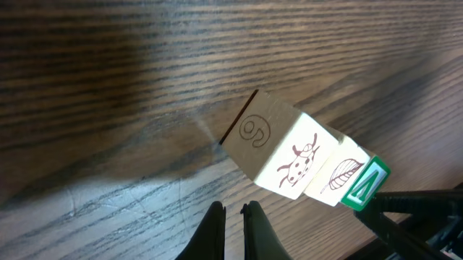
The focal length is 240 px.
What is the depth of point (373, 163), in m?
0.117
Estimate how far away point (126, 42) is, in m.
0.073
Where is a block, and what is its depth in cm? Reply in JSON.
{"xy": [278, 144], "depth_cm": 8.2}
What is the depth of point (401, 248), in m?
0.128
